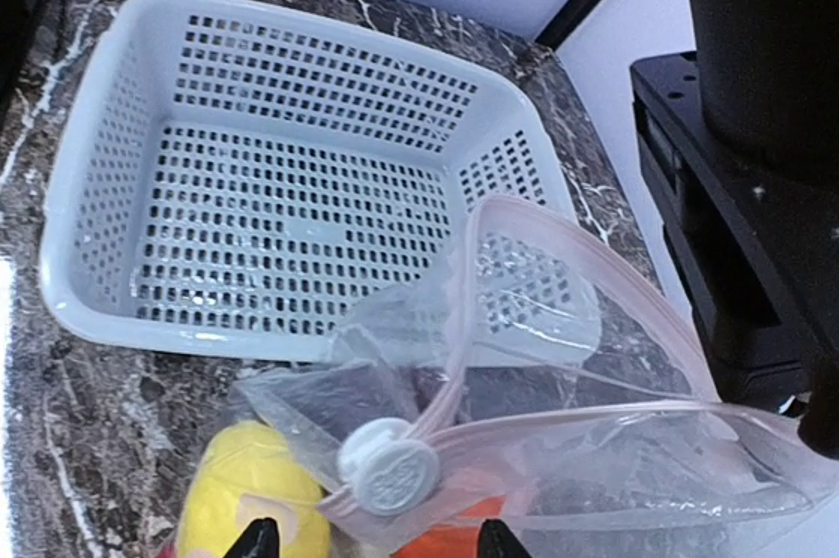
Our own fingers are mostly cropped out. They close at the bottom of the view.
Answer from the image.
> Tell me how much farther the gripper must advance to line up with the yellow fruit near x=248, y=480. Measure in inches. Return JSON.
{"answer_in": 2.8}
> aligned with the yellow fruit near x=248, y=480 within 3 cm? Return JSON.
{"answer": false}
